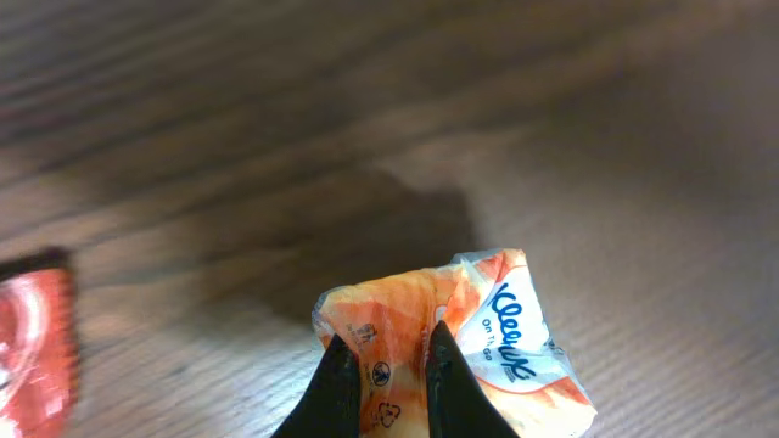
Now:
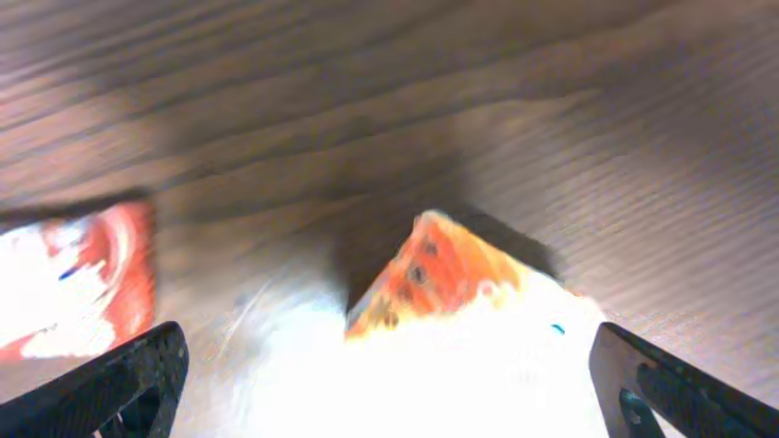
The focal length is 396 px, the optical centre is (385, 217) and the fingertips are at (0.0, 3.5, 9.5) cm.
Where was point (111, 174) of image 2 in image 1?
[26, 232]
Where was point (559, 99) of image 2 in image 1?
[510, 130]
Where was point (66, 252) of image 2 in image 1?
out of view
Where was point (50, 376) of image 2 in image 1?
out of view
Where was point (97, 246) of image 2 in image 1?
[2, 324]
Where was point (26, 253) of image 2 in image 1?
out of view
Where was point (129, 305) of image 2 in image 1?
[40, 392]
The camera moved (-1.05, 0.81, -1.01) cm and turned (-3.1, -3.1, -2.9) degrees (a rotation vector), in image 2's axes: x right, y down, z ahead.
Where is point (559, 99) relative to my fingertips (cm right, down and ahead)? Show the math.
Match in image 1: (510, 130)
Lens distortion: small
With the camera's turn undone = (510, 130) rotated by (3.1, 3.1, 2.9) degrees = (541, 113)
Parallax in x = 541 - 559 = -18 px
Pixels from centre = 541 - 385 = 156 px
Depth = (focal length · move right - pixels from centre · move ahead) / parallax = (396 · (-1.05) - 156 · (-1.01)) / (-18) = (-415.8 - (-157.56)) / (-18) = -258.24 / (-18) = 14.3 cm
Right of the camera = (x - centre x) · depth / focal length = (559 - 385) · 14.3 / 396 = 6.3 cm
Down from the camera = (y - centre y) · depth / focal length = (99 - 217) · 14.3 / 396 = -4.3 cm
Offset = (right, down, depth) - fingertips = (6.3, -4.3, 14.3) - (0.0, 3.5, 9.5) = (6.3, -7.8, 4.8) cm
If I closed now, would that point be between the fingertips? no
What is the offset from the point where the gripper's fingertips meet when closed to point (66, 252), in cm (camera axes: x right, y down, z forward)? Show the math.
Match in image 1: out of view, so can't triangulate
Estimated depth ≈ 13.3 cm
Right of the camera ≈ -10.9 cm
Down from the camera ≈ 1.2 cm
Offset = (right, down, depth) - fingertips = (-10.9, 1.2, 13.3) - (0.0, 3.5, 9.5) = (-10.9, -2.3, 3.8) cm
If I closed now, would that point be between the fingertips? no
